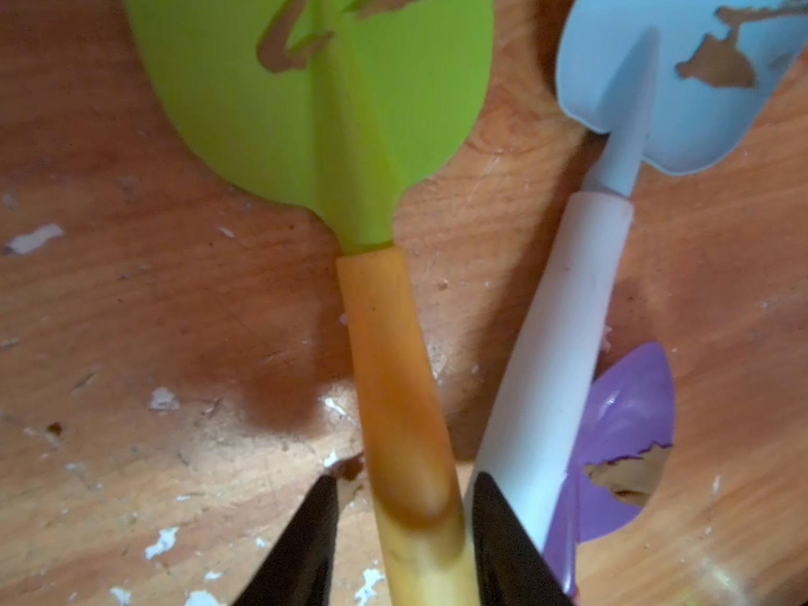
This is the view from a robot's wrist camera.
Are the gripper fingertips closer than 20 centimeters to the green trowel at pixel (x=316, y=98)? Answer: yes
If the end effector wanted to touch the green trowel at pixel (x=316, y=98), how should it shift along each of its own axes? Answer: 1.8 centimeters to the left, 8.9 centimeters up, 2.5 centimeters forward
